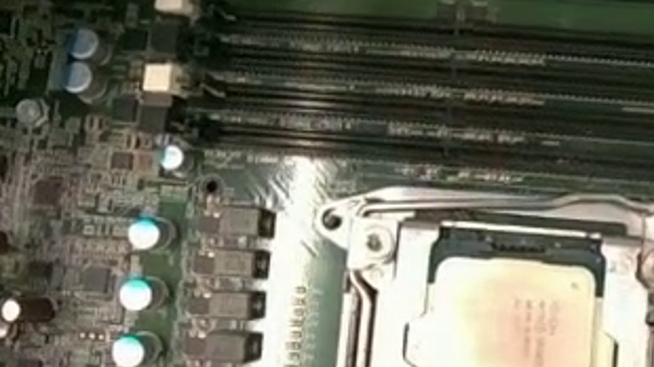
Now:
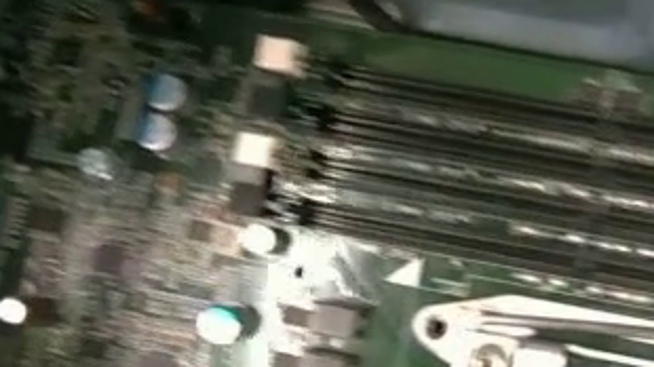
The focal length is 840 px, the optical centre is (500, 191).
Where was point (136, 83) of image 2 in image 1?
[60, 43]
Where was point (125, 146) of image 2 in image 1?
[54, 96]
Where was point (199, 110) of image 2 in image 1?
[115, 60]
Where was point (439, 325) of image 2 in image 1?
[335, 219]
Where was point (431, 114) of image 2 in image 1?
[312, 41]
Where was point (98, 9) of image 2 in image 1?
out of view
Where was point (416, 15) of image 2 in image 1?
out of view
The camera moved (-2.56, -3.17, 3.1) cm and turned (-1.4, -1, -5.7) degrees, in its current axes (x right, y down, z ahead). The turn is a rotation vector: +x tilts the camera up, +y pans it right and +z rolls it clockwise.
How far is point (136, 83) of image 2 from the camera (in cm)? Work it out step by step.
Match in image 1: (60, 43)
Lens distortion: small
Corrected for the turn = (60, 43) rotated by (1.4, 1, 5.7) degrees = (94, -19)
Shift in y = -19 − 83 = -102 px
Pixels from centre = -19 − 191 = -210 px
Depth = (focal length × move down − pixels from centre × move ahead) ÷ shift = (840 × (-3.17) − (-210) × 3.1) ÷ (-102) = (-2662.8 − (-651)) ÷ (-102) = -2011.8 ÷ (-102) = 19.7 cm
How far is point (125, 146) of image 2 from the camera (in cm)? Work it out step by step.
Match in image 1: (54, 96)
Lens distortion: small
Corrected for the turn = (54, 96) rotated by (1.4, 1, 5.7) degrees = (84, 33)
Shift in y = 33 − 146 = -113 px
Pixels from centre = 33 − 191 = -158 px
Depth = (focal length × move down − pixels from centre × move ahead) ÷ shift = (840 × (-3.17) − (-158) × 3.1) ÷ (-113) = (-2662.8 − (-489.8)) ÷ (-113) = -2173 ÷ (-113) = 19.2 cm
